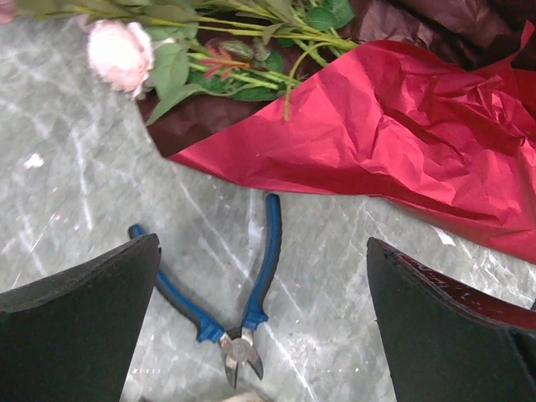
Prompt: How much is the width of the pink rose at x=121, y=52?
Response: Probably around 0.049 metres.

